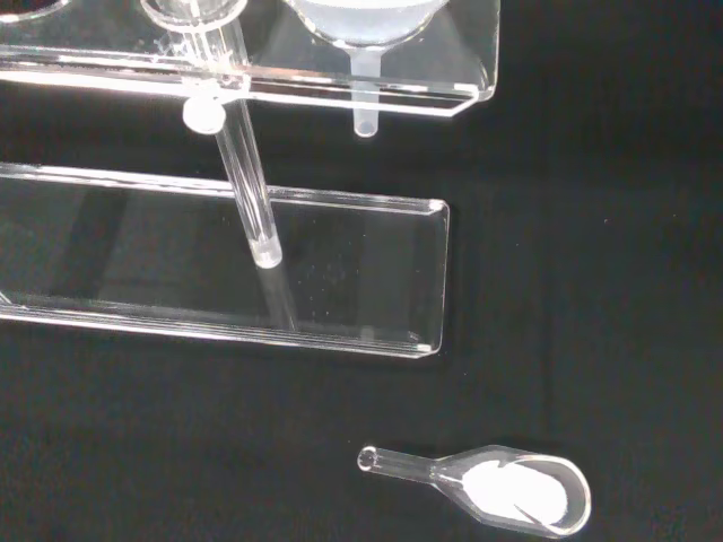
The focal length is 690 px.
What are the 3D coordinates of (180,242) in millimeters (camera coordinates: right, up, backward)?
(-105, 17, -393)

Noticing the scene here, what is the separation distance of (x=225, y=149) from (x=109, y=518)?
7.06 inches

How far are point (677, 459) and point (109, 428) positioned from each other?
0.28 metres

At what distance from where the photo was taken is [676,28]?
18.60 inches

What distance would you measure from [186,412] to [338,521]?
3.64 inches

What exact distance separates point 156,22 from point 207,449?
20.4 centimetres

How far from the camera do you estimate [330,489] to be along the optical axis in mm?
328

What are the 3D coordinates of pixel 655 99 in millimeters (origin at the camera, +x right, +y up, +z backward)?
(185, 110, -443)

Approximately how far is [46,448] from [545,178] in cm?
30.7

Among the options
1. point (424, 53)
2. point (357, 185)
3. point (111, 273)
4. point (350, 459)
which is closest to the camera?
point (424, 53)

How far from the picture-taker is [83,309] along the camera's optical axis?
1.225 ft

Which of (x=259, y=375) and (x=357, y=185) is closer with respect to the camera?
(x=259, y=375)

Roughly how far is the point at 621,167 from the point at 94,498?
34.1 centimetres

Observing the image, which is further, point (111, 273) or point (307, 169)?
point (307, 169)

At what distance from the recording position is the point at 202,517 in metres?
0.32

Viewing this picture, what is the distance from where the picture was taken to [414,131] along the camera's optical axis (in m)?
0.43

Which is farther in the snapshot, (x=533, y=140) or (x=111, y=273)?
(x=533, y=140)

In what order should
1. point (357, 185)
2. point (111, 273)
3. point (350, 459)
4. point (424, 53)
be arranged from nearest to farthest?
point (424, 53), point (350, 459), point (111, 273), point (357, 185)

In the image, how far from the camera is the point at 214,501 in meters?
0.33

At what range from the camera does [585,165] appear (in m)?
0.42

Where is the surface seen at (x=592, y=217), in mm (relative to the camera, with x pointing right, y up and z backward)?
(131, 32, -400)

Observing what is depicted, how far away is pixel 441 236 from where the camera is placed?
0.39 meters

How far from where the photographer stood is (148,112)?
43.9cm
